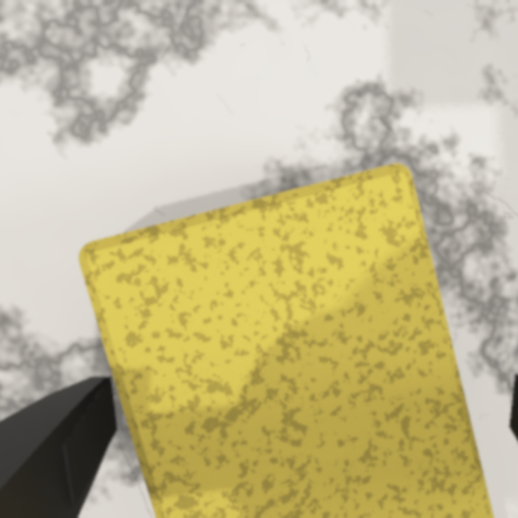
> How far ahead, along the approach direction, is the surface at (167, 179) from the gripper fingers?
1.7 cm
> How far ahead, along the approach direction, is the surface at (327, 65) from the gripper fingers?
2.9 cm
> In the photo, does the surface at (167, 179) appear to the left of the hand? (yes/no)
yes
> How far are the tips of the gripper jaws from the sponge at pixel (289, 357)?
2.1 cm
